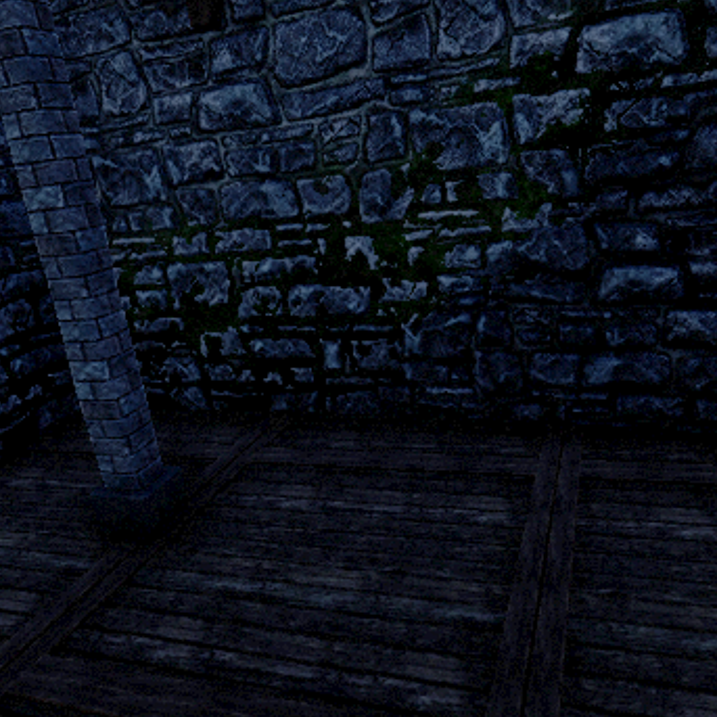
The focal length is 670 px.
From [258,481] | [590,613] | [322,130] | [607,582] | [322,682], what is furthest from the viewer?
[322,130]

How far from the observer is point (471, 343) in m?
6.53

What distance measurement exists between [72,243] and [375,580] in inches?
121

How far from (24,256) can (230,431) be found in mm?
3073

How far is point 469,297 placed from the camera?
6427 millimetres

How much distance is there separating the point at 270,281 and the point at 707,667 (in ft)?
17.2

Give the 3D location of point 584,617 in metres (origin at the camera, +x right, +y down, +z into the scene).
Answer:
(1.31, 1.52, 3.77)

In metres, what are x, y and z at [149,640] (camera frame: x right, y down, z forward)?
(-1.30, 1.77, 3.99)

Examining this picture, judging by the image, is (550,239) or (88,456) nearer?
(550,239)

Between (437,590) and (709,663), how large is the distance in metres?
1.54

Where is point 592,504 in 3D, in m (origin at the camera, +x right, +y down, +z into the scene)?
(1.75, 1.12, 4.94)

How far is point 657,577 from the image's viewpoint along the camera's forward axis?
13.3 feet

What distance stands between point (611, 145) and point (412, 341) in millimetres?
2445

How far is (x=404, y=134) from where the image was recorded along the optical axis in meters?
6.24

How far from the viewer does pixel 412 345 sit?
6.79 metres

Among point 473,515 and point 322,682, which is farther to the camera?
point 473,515

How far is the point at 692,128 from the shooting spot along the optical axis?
5.49 meters

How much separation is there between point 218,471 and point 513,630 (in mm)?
3338

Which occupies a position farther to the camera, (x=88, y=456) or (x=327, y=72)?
(x=88, y=456)

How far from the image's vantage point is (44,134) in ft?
14.6

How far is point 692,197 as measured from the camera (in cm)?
555

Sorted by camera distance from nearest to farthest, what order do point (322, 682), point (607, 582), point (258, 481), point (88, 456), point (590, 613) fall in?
point (322, 682)
point (590, 613)
point (607, 582)
point (258, 481)
point (88, 456)

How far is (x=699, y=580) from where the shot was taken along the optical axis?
13.1 ft
